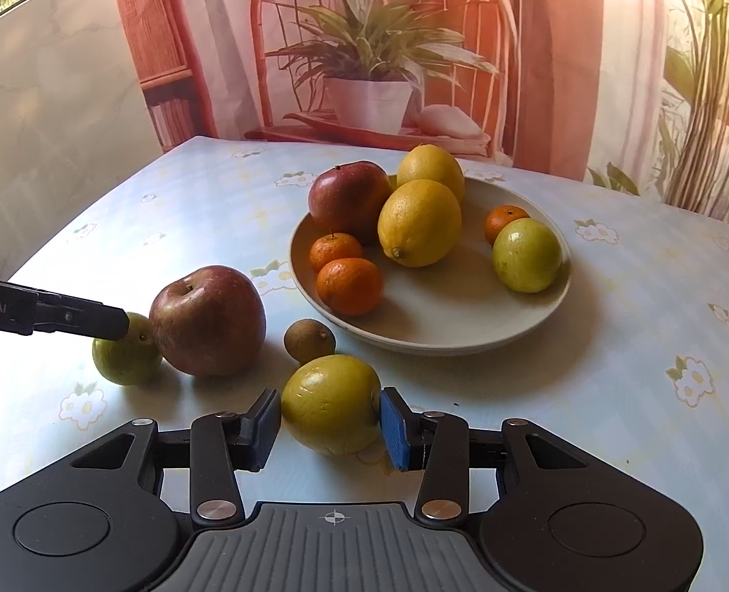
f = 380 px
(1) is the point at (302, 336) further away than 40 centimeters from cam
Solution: No.
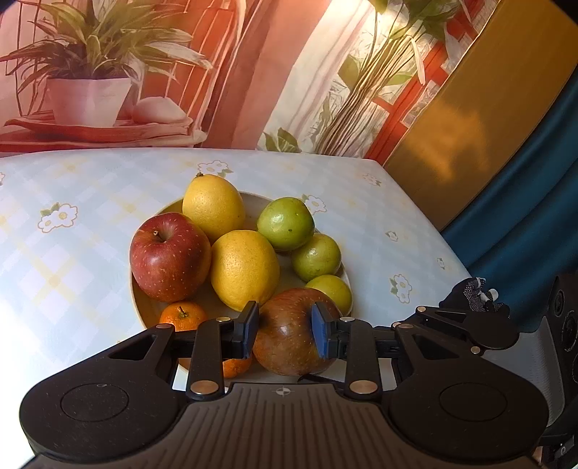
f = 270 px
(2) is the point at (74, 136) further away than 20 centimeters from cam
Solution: Yes.
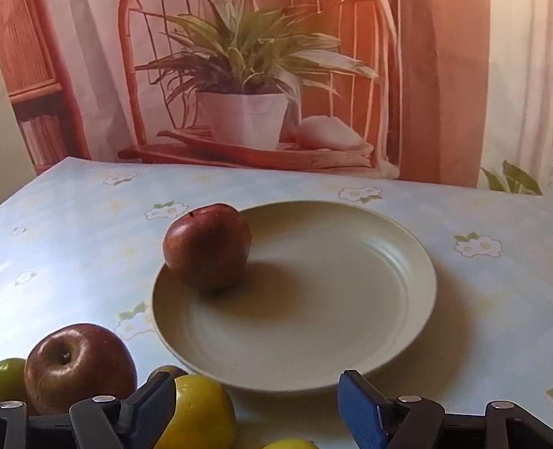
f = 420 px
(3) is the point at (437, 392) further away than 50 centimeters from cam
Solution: No.
